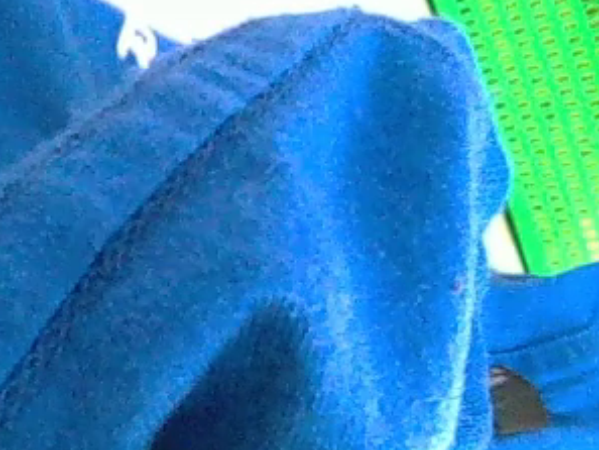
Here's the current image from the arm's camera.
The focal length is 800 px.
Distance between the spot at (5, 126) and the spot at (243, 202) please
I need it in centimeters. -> 11.2 centimeters
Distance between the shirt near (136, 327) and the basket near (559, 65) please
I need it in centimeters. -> 44.6 centimeters
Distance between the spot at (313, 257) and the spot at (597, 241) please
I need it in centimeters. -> 46.2 centimeters
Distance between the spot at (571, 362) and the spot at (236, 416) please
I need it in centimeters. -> 19.3 centimeters
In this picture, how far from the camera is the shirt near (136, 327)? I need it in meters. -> 0.056 meters
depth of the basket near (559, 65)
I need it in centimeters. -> 46.5 centimeters
